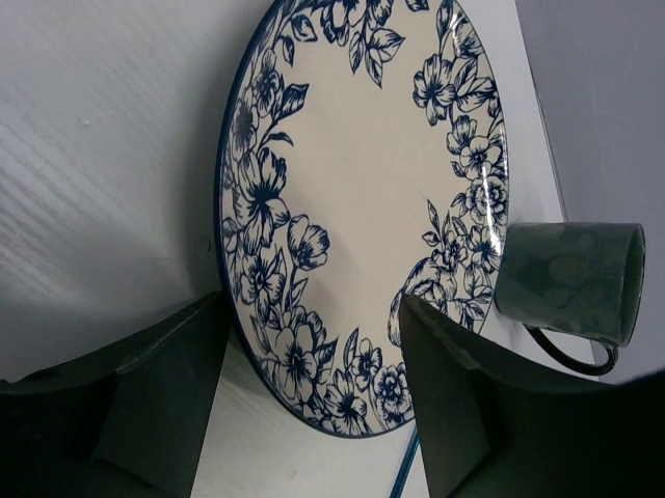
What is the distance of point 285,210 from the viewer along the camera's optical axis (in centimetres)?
15.7

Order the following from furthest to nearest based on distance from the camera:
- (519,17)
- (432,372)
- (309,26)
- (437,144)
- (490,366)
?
(519,17) → (437,144) → (309,26) → (432,372) → (490,366)

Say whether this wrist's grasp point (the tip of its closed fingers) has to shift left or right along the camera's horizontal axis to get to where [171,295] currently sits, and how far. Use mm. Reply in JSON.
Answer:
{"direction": "left", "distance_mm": 47}

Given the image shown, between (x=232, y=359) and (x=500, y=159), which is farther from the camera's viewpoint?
(x=500, y=159)

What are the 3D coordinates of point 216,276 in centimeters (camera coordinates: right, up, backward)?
(-4.1, -0.8, -14.9)

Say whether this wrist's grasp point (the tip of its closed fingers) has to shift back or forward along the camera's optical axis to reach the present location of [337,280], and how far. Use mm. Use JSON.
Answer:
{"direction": "forward", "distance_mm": 37}

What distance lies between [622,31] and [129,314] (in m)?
0.41

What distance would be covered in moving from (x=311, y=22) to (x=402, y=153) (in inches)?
3.23

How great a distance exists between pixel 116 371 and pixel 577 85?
0.44 m

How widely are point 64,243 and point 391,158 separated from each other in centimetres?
14.9

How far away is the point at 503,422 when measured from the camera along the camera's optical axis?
6.1cm

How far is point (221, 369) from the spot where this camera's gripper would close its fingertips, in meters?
0.04

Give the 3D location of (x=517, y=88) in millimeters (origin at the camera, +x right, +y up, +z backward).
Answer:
(156, 138, -331)

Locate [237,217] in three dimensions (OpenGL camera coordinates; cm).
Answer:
(-3.0, 1.2, -13.3)

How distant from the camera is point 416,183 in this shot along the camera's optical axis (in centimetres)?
22.3

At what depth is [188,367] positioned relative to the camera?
108 millimetres

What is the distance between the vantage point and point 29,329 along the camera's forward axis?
0.11m

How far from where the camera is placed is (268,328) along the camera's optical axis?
148 millimetres

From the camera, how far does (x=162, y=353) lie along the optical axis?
0.09m

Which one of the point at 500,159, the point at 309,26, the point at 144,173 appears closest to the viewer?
the point at 144,173

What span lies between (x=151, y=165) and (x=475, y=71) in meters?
0.19

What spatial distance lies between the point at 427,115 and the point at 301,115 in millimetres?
92

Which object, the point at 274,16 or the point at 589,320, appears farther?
the point at 589,320

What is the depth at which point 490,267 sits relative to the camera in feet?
0.88

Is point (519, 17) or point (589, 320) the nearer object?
point (589, 320)

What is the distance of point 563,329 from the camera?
30.4 centimetres

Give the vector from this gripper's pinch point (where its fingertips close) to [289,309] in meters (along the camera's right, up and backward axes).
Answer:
(-0.010, -0.005, -0.012)
